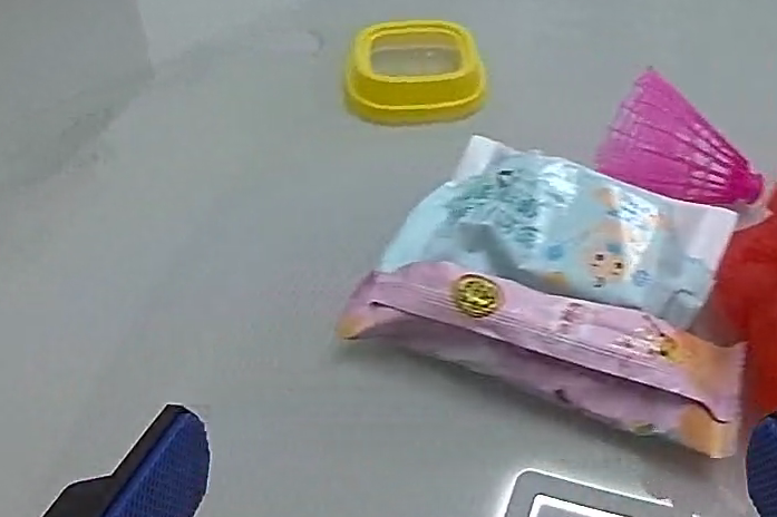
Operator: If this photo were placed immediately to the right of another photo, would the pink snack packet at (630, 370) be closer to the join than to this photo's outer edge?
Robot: no
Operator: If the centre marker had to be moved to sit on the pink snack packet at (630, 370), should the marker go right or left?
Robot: right
